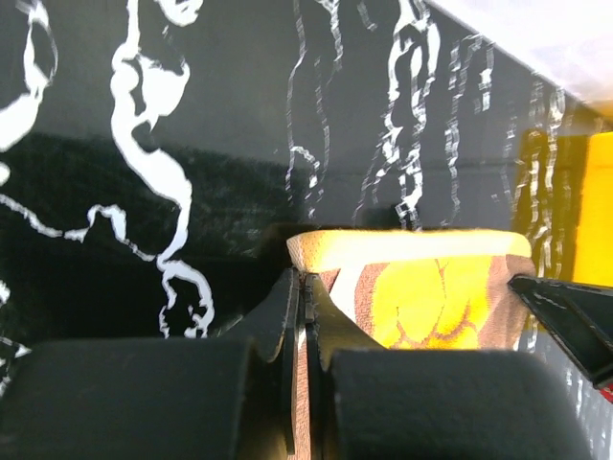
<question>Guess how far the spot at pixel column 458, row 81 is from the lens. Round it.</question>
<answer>Approximately 23 cm.</answer>
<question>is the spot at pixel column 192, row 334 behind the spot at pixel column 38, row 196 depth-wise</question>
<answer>Yes.</answer>
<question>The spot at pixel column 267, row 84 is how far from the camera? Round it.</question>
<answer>Approximately 14 cm.</answer>
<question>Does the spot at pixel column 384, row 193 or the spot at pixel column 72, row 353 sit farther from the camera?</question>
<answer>The spot at pixel column 384, row 193.</answer>
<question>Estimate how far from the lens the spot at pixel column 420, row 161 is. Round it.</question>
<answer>Approximately 21 cm.</answer>
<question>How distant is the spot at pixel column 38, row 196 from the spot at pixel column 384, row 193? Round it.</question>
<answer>Approximately 15 cm.</answer>
